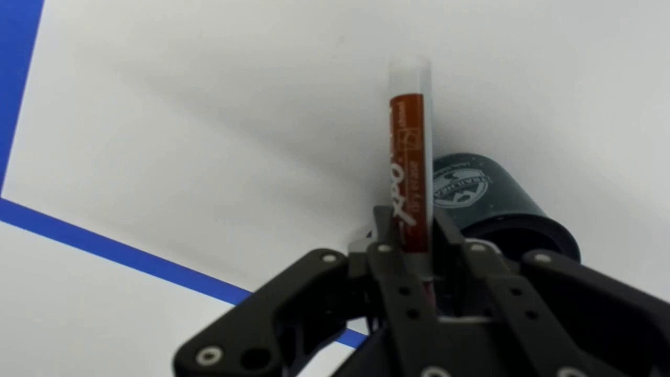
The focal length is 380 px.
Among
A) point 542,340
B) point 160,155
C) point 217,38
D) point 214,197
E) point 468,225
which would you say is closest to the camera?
point 542,340

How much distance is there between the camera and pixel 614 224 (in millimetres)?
338

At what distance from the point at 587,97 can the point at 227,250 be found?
304 millimetres

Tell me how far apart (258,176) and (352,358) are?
0.744 feet

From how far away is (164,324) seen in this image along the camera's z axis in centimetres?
38.1

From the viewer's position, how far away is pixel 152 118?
26.9 centimetres

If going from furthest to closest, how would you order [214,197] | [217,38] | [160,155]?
[214,197] > [160,155] > [217,38]

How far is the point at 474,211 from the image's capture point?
0.228 m

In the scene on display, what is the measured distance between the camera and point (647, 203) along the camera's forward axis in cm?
32.7

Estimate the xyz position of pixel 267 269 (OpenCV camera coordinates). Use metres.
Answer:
(-0.064, 0.072, 0.347)

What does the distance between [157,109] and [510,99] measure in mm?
248

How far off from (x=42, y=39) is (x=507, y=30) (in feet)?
0.969

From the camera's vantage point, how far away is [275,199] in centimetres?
30.9

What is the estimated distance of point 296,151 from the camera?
0.287 m

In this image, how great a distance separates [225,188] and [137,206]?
73mm

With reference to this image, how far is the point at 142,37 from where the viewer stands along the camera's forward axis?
24.2cm

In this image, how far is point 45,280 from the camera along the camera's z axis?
1.128 ft

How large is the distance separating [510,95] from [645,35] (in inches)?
3.55

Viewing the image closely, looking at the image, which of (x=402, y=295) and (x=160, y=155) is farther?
(x=160, y=155)

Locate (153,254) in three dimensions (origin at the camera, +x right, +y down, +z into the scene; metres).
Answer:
(-0.159, 0.056, 0.333)

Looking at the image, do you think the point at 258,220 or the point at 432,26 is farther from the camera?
the point at 258,220

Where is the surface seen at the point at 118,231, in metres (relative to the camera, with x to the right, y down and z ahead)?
(-0.182, 0.034, 0.319)

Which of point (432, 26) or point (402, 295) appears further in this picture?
point (432, 26)
